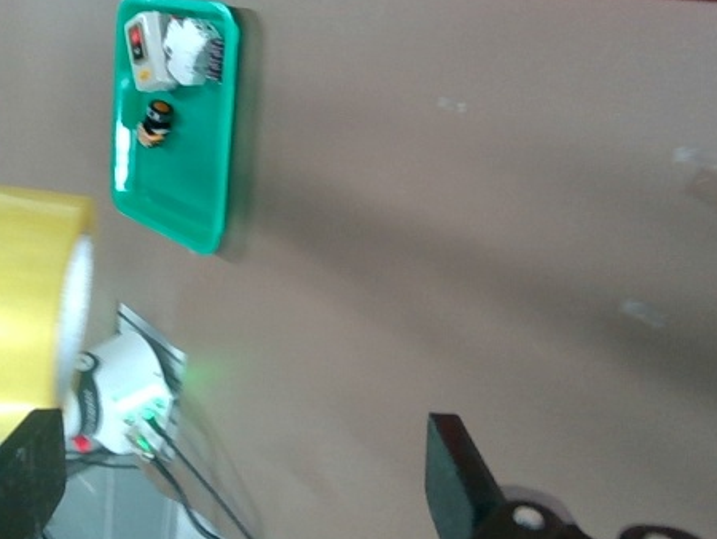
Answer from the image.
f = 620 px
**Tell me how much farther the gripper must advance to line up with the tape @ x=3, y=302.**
About 6.3 centimetres, forward only.

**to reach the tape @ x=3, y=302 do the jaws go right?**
no

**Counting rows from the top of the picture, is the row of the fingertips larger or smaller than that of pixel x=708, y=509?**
The row number is smaller for the fingertips.

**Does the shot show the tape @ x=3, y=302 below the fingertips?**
No.

